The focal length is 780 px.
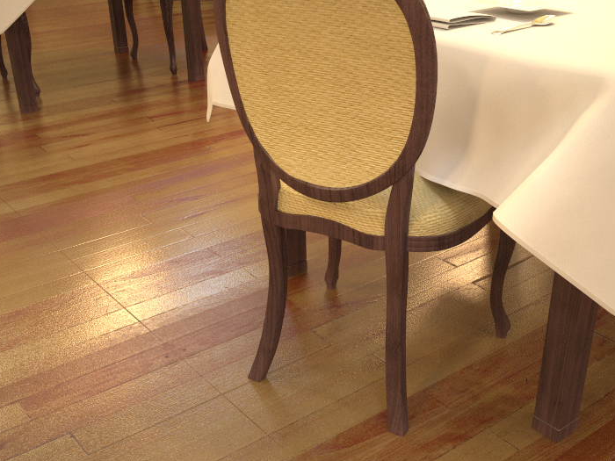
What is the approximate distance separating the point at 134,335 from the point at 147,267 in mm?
373

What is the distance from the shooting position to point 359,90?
1352 mm

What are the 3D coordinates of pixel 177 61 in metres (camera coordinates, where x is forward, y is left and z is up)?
(4.68, 0.76, 0.99)

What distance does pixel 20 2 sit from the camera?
11.2 feet

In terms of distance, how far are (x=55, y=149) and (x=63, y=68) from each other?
1497 millimetres

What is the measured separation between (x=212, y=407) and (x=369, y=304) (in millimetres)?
570

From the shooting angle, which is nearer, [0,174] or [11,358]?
[11,358]

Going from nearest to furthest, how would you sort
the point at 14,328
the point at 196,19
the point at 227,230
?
the point at 14,328, the point at 227,230, the point at 196,19

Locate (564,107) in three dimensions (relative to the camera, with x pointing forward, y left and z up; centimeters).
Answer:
(127, -42, 20)

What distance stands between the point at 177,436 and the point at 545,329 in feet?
3.10

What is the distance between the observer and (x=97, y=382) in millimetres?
1774

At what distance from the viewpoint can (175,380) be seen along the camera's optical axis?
1.77 m

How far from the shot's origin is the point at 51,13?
6.27 m

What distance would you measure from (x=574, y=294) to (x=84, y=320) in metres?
1.24

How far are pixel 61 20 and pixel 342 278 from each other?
4582 mm

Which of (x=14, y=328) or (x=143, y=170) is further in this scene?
(x=143, y=170)

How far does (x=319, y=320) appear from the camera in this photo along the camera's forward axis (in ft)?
6.55

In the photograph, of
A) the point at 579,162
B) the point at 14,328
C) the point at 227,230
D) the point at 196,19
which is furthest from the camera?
the point at 196,19

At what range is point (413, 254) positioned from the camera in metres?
2.33

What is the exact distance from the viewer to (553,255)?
118 centimetres

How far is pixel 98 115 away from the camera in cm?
371

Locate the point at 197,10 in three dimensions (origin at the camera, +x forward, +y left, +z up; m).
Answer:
(4.13, 0.57, 1.14)

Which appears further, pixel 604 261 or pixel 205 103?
pixel 205 103
